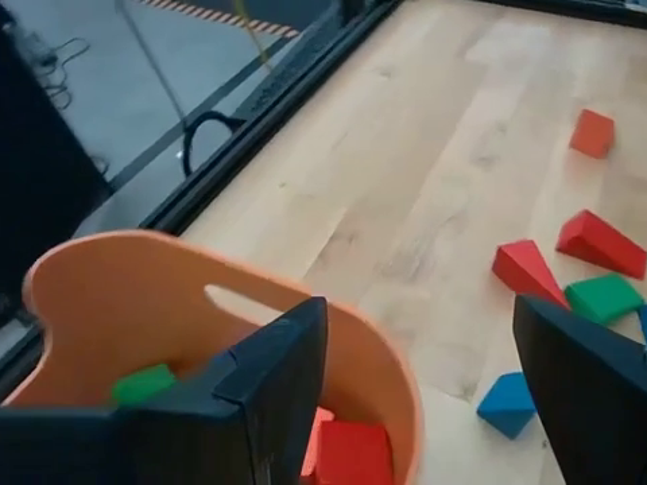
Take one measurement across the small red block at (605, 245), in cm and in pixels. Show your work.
Physical size ≈ 3.0 cm
Endpoints: (598, 264), (612, 227)
Size in pixels = √((612 − 598)² + (264 − 227)²) = 40 px
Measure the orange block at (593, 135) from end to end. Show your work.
Physical size ≈ 3.8 cm
Endpoints: (586, 154), (601, 114)
Size in pixels = √((601 − 586)² + (154 − 114)²) = 43 px
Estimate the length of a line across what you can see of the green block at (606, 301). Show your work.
Physical size ≈ 3.1 cm
Endpoints: (594, 277), (615, 319)
Size in pixels = √((615 − 594)² + (319 − 277)²) = 47 px
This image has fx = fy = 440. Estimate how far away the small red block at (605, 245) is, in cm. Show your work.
Depth = focal length × physical size ÷ size in pixels = 440 × 3.0 ÷ 40 = 33.0 cm
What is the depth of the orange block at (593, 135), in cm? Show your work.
Depth = focal length × physical size ÷ size in pixels = 440 × 3.8 ÷ 43 = 38.9 cm
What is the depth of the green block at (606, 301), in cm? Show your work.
Depth = focal length × physical size ÷ size in pixels = 440 × 3.1 ÷ 47 = 29.0 cm
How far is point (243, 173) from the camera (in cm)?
39.7
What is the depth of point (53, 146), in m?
1.318
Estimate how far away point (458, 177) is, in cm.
38.8
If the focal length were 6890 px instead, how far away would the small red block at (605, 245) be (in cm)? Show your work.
Depth = focal length × physical size ÷ size in pixels = 6890 × 3.0 ÷ 40 = 516.8 cm
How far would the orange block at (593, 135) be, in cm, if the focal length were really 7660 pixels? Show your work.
Depth = focal length × physical size ÷ size in pixels = 7660 × 3.8 ÷ 43 = 676.9 cm
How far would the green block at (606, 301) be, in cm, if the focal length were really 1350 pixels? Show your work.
Depth = focal length × physical size ÷ size in pixels = 1350 × 3.1 ÷ 47 = 89.0 cm
